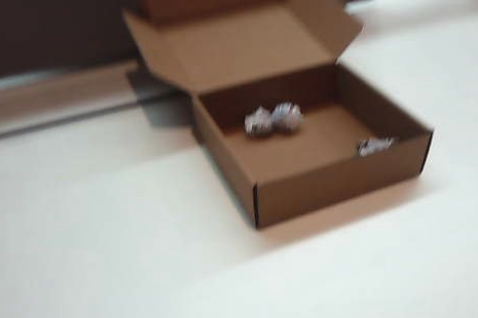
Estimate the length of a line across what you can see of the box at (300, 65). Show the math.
True size: about 26.1 cm
Edge pixels: (198, 134), (361, 24)
Size in the image = sqrt((361 - 198)^2 + (134 - 24)^2) = 197 px
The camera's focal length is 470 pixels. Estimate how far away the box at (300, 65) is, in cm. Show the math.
Distance = focal length * true size / size in the image = 470 * 26.1 / 197 = 62.3 cm
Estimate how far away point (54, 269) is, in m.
0.447
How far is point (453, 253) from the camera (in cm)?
44.6
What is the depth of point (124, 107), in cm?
66.0
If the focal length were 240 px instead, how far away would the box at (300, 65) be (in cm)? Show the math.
Distance = focal length * true size / size in the image = 240 * 26.1 / 197 = 31.8 cm
